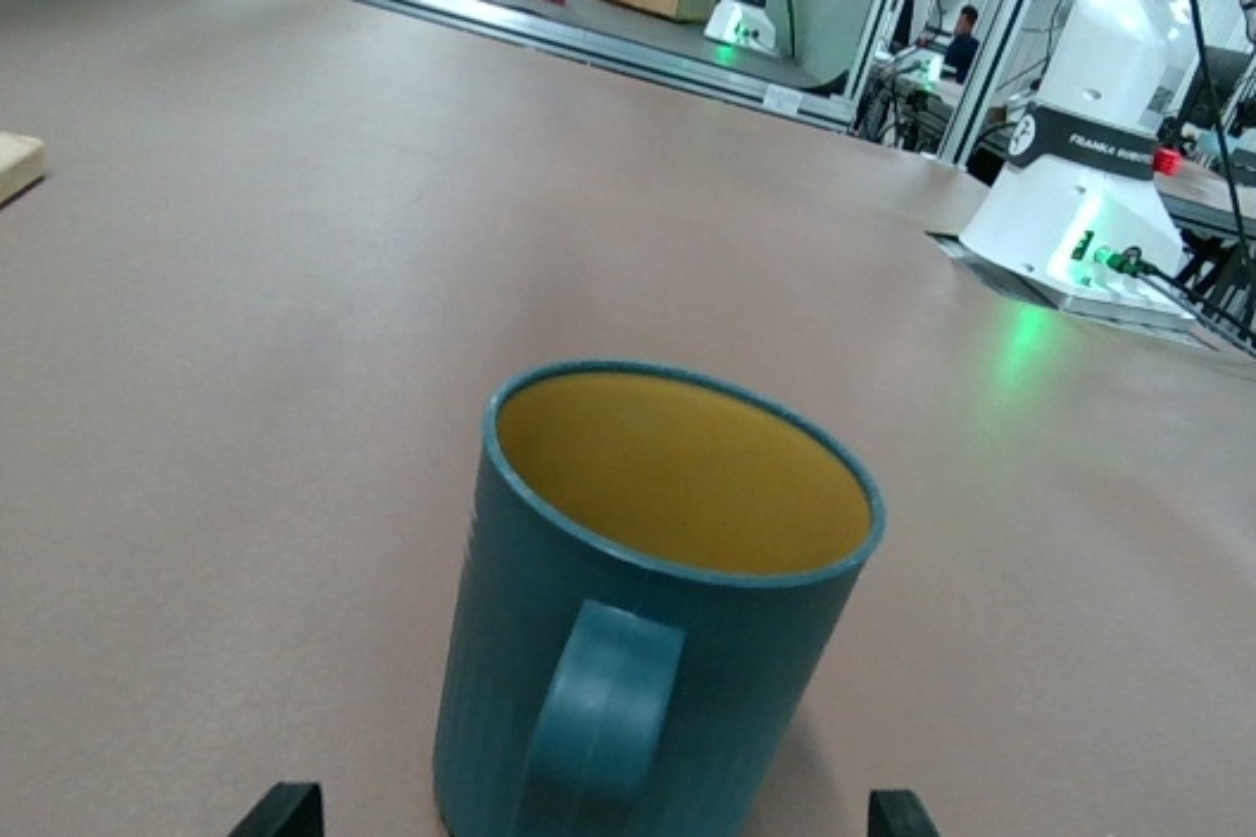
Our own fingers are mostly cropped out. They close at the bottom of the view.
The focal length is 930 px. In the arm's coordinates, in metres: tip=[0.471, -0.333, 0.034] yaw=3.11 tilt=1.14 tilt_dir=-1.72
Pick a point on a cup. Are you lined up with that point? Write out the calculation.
Cup: pixel (674, 536)
Going straight down, the gripper lands at: (598, 805)
Gap right in the picture: about 0.012 m
Gap up in the picture: about 0.069 m
Picture right, in the arm's axes = (cos(yaw), sin(yaw)) = (cos(3.11), sin(3.11)) = (-1.000, 0.032)
Picture up, in the arm's axes = (-sin(yaw), cos(yaw)) = (-0.032, -1.000)
Move = gap right * picture right + gap up * picture up = 0.012 * (-1.000, 0.032) + 0.069 * (-0.032, -1.000) = (-0.014, -0.069) m
New position = tip + move = (0.471, -0.333) + (-0.014, -0.069) = (0.457, -0.402) m
Length of the move = sqrt((-0.014)^2 + (-0.069)^2) = 0.070 m
Lined up (within 0.02 m)? 0.070 >= 0.02, so no
